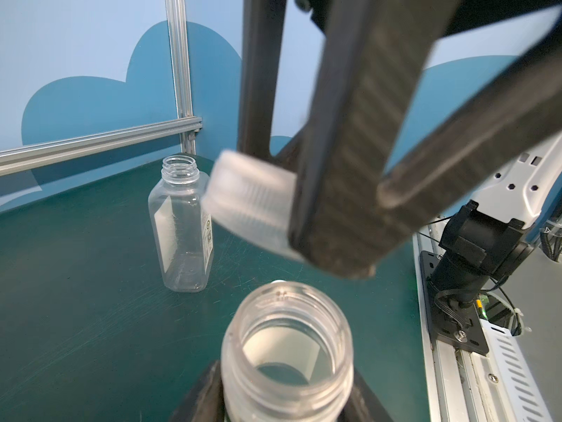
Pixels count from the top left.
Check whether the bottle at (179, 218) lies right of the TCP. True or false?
False
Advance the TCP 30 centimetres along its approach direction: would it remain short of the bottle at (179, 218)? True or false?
False
